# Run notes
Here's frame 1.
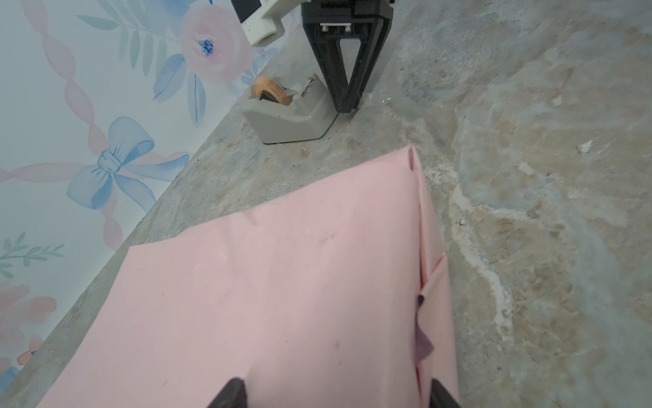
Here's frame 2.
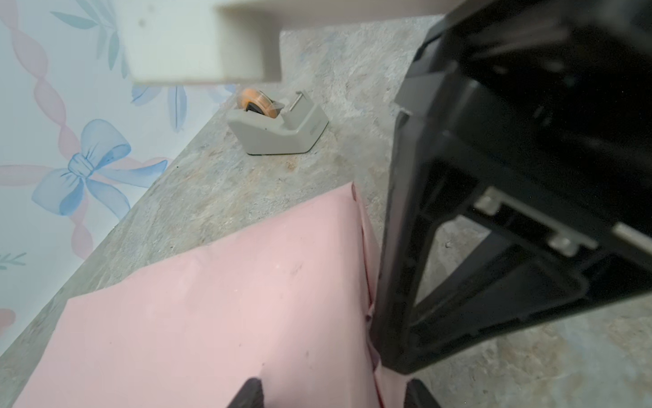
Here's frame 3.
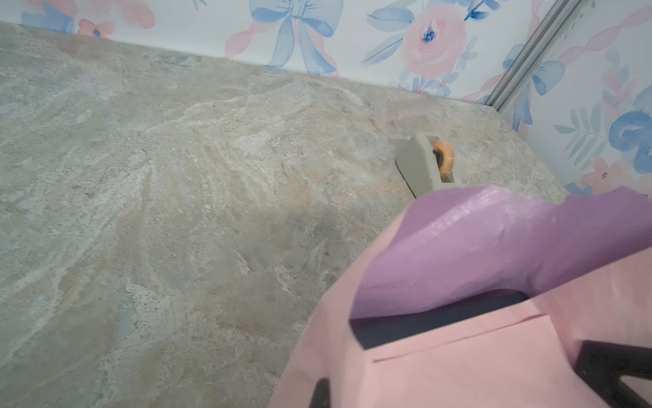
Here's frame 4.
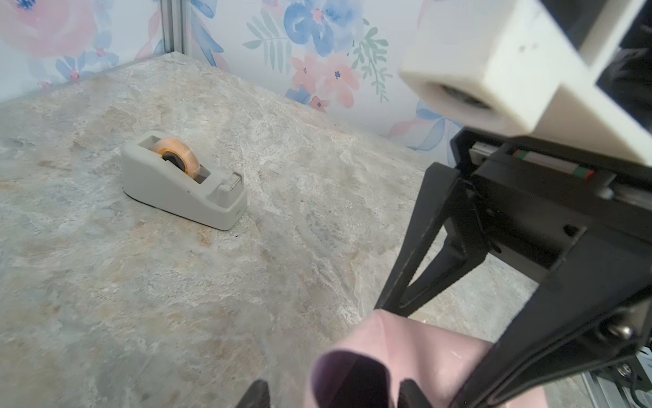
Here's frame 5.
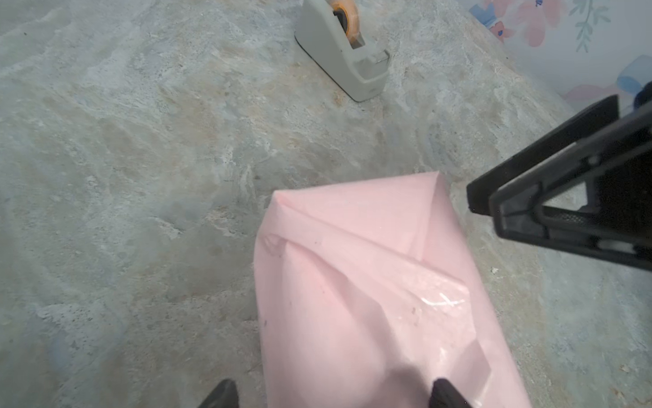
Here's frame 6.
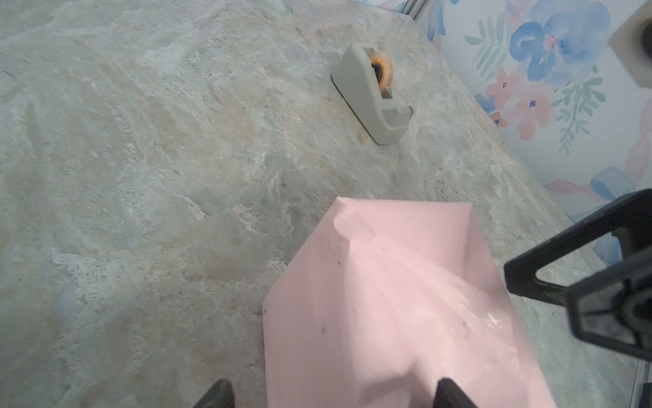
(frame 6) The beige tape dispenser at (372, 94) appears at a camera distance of 0.37 meters.
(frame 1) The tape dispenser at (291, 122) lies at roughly 0.33 meters from the camera.
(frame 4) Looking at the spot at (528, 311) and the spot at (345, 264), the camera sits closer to the spot at (528, 311).
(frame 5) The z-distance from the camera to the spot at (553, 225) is 0.11 meters.
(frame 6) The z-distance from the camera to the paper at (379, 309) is 0.10 meters.
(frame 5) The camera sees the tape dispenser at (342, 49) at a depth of 0.34 meters.
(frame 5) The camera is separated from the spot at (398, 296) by 0.10 meters.
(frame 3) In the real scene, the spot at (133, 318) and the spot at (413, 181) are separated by 0.33 meters, point to point.
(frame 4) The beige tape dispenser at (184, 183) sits 0.30 meters from the camera.
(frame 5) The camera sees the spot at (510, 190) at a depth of 0.11 meters.
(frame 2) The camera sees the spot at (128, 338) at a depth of 0.15 meters.
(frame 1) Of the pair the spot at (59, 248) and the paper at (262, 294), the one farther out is the spot at (59, 248).
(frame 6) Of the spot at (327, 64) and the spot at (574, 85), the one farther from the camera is the spot at (574, 85).
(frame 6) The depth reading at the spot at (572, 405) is 0.31 meters.
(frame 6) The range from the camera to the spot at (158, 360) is 0.18 meters.
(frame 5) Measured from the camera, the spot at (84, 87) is 0.27 meters away.
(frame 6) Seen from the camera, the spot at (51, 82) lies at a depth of 0.24 meters.
